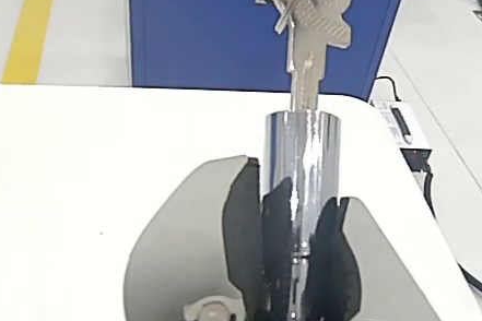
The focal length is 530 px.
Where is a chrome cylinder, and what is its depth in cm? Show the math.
Pixel: (304, 141)
Edge pixels: (265, 215), (335, 217)
Size in the image = √((335 - 265)² + (217 - 215)²) = 70 px
Physical size ≈ 1.6 cm
Depth = focal length × physical size / size in the image = 530 × 1.6 / 70 = 12.1 cm
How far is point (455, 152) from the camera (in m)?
1.76
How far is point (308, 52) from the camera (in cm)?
12.9
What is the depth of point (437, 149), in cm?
175.5
